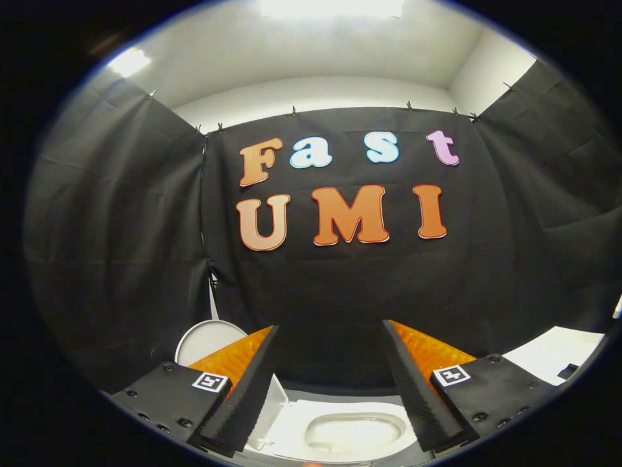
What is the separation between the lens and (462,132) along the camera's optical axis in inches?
39.90

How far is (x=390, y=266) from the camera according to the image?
3.149ft

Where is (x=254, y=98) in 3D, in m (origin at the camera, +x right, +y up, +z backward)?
(-0.607, 1.564, -1.688)

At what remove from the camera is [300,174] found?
3.632 feet

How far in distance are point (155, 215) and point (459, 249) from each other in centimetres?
159.5

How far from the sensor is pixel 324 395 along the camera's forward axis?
3.221ft

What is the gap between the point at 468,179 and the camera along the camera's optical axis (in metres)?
0.959

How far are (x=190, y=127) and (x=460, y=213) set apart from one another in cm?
181.8

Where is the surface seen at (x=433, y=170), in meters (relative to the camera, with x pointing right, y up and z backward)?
(0.671, 0.417, -0.999)

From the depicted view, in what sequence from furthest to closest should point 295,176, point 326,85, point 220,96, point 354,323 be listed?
point 220,96 > point 326,85 > point 295,176 > point 354,323

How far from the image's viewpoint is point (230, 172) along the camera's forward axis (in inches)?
47.39

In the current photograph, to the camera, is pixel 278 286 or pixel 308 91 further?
pixel 308 91

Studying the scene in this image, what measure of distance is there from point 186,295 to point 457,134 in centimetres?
199.9

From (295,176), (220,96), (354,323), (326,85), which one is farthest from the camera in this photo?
(220,96)

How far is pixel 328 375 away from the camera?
998mm

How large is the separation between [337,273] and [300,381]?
891 mm

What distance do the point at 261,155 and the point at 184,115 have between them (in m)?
1.858

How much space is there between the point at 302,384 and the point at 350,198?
1346 millimetres

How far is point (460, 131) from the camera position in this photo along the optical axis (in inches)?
40.05

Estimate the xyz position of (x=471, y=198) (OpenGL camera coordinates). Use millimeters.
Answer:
(899, 240, -940)

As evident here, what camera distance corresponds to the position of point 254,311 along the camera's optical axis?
111.4 cm

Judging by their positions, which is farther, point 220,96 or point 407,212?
point 220,96

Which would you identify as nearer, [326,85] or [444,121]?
[444,121]
